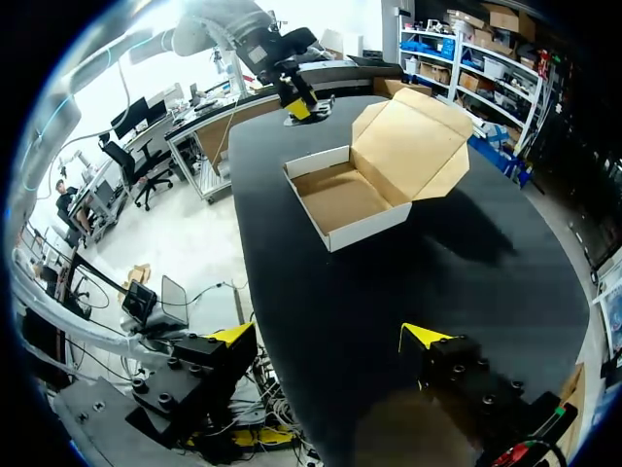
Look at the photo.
**Question:** Estimate how far from the lens the surface at (199, 161) is. (in centimetres) Digits only.
**Answer:** 190.7

**Question:** What depth would a depth sensor at the camera report for the surface at (256, 105) (centimetres)? Digits only.
**Answer:** 111.3

**Question:** How far away from the viewer does the surface at (485, 185) sit (centimetres)? Digits only.
**Answer:** 37.4

